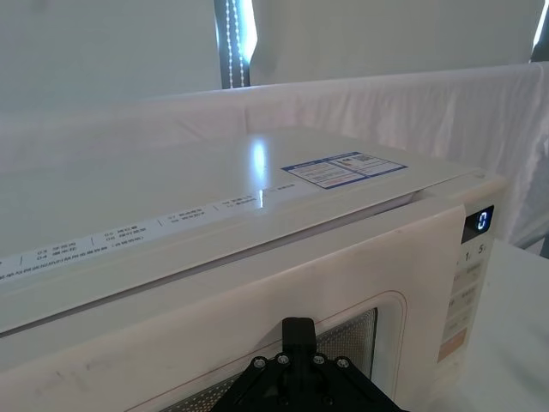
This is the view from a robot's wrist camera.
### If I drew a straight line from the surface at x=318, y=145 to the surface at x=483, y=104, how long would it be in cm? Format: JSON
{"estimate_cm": 65.0}

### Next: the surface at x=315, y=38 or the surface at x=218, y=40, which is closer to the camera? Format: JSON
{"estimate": "surface at x=218, y=40"}

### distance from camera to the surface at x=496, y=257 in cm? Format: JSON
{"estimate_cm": 59.2}

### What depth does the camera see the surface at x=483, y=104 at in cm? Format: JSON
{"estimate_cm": 81.6}

